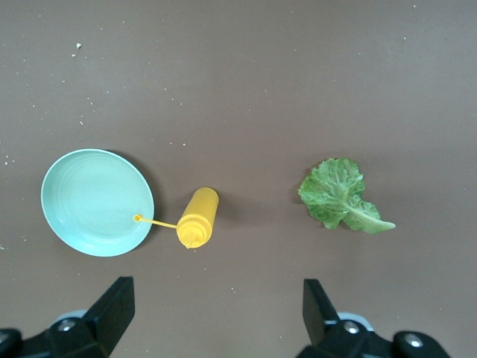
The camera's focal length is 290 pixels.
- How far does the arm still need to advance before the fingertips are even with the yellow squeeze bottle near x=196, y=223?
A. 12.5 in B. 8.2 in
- B.
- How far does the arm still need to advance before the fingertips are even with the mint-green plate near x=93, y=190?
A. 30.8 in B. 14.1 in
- B.
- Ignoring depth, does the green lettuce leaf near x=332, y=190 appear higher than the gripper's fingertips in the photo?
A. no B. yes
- B.
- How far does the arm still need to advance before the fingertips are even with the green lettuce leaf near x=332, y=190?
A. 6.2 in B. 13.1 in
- B.
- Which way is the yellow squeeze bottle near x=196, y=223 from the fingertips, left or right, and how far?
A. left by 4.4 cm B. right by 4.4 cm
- A.
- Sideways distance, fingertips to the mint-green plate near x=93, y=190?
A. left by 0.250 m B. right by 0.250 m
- A.
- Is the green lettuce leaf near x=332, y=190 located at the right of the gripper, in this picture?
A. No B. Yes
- B.
